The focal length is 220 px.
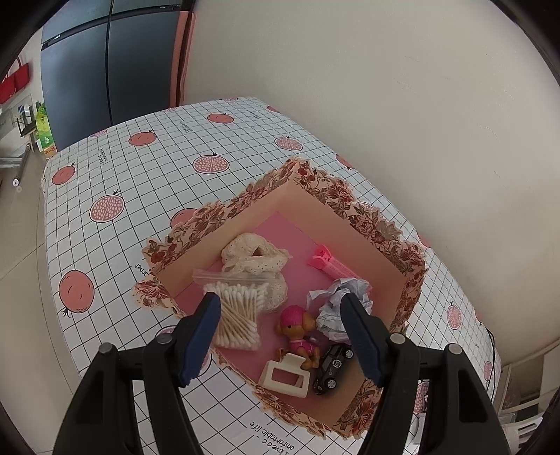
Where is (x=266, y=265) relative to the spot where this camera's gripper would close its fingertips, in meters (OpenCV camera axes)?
(-0.014, -0.007, 0.116)

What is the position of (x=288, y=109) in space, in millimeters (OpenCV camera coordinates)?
(32, -457, 650)

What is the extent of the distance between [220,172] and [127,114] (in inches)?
46.39

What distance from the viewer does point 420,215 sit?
0.494 meters

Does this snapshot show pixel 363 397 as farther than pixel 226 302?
No

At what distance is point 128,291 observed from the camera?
0.729ft

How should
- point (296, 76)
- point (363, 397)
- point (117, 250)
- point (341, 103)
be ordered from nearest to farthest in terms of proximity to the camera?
point (363, 397), point (117, 250), point (341, 103), point (296, 76)

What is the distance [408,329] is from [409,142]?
1.425 ft

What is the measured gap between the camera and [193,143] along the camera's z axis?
409 mm

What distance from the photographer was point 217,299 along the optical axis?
0.106 metres

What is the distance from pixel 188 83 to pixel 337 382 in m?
1.606

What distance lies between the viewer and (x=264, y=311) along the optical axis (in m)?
0.247

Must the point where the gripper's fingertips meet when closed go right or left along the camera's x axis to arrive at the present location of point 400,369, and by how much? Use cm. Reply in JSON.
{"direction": "right", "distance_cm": 4.1}

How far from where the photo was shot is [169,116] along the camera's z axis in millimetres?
453

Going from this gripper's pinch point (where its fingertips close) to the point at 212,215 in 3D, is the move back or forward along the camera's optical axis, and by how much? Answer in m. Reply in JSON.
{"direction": "forward", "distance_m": 0.065}

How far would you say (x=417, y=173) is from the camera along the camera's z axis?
453 mm

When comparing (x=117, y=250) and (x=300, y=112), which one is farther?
(x=300, y=112)

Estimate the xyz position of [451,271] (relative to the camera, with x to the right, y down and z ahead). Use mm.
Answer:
(496, 89, 469)

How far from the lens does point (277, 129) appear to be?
53.2cm

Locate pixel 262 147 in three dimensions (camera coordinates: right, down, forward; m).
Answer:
(-0.038, -0.213, 0.460)

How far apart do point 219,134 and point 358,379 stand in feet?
1.742

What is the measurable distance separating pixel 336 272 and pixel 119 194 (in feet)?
1.249

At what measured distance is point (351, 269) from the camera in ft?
1.041

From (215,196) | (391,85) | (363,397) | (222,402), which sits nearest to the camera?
(363,397)

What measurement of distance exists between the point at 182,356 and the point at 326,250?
0.270 meters

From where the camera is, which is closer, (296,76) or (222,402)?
(222,402)

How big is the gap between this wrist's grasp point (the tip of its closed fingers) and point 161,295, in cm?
9.0
